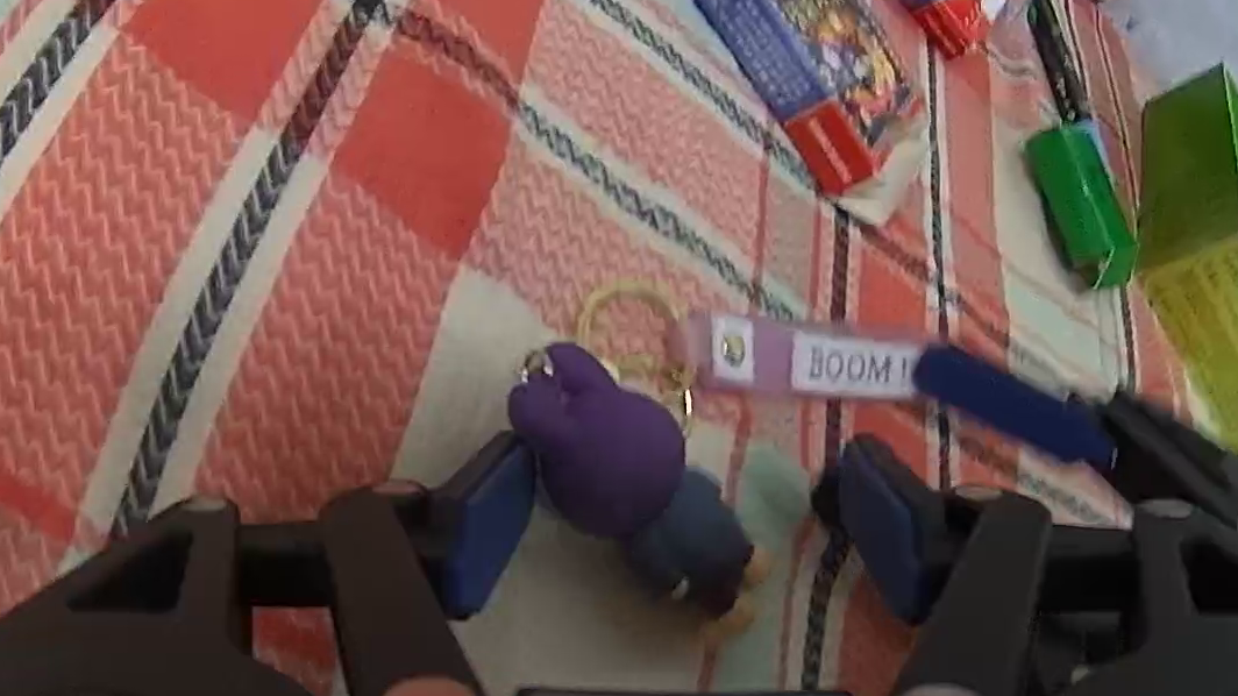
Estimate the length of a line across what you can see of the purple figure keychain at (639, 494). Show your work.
Actual span ≈ 2.1 cm
Opposite edges: (605, 538), (684, 438)
Apparent span = √((684 − 605)² + (538 − 438)²) = 127 px
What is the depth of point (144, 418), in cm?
11.4
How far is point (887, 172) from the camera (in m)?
0.251
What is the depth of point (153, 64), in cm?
13.2
